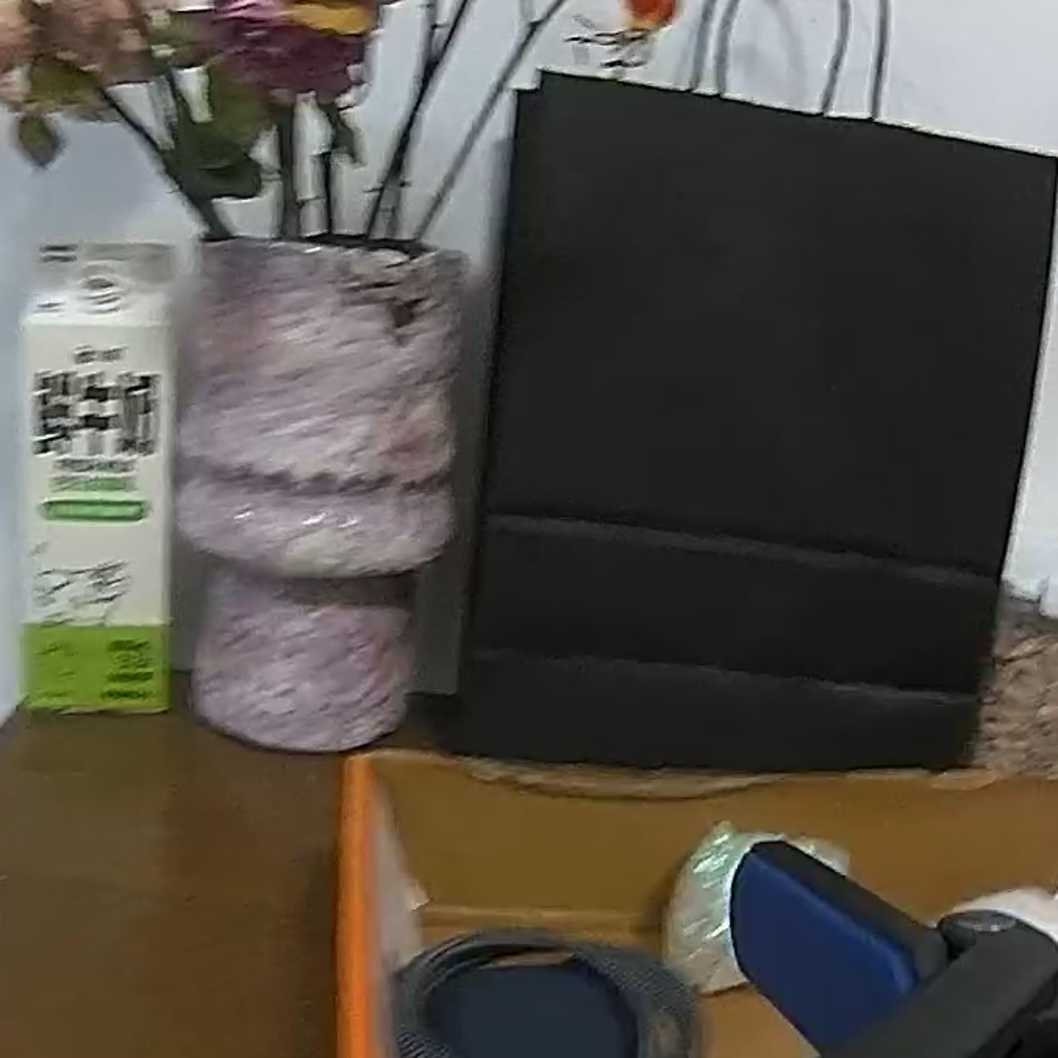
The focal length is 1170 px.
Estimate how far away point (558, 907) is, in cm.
42.8
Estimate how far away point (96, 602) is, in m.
0.57
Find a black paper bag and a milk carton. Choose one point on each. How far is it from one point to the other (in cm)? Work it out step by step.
Black paper bag: pixel (766, 333), depth ≈ 49.1 cm
Milk carton: pixel (99, 325), depth ≈ 53.1 cm
Gap in the image plane ≈ 30.3 cm
Depth gap = 53.1 − 49.1 = 4.0 cm
Distance = √(gap in the image plane² + depth gap²) = √(30.3² + 4.0²) = 30.6 cm
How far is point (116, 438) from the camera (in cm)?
54.6
